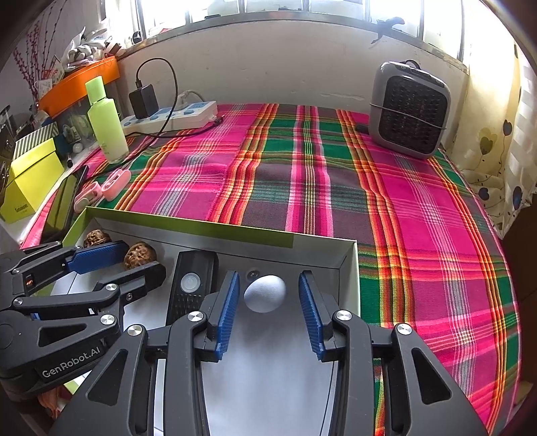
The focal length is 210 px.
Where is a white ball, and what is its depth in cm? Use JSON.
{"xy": [264, 293], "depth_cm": 11.0}
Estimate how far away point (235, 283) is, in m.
0.105
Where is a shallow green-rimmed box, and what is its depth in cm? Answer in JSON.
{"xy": [201, 225], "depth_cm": 12.9}
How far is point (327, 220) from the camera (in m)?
0.169
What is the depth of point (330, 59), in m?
0.327
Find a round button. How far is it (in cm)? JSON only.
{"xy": [191, 285], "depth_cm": 11.2}
